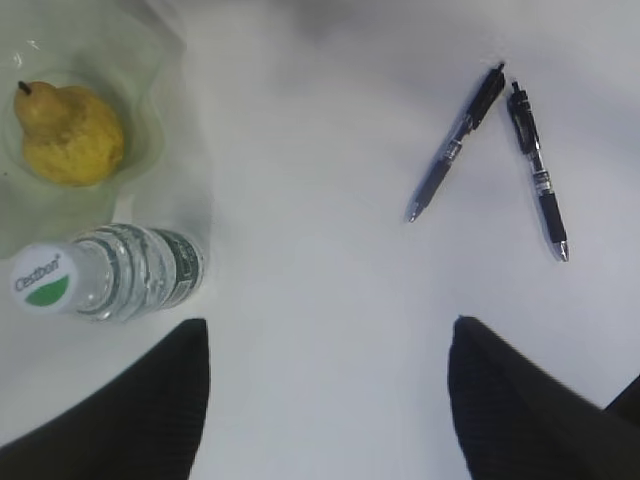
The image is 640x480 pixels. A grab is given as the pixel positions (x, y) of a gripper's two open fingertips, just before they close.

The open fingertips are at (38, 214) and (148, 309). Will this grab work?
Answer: Yes

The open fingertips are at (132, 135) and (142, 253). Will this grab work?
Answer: No

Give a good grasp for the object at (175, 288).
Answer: [[90, 214], [93, 336]]

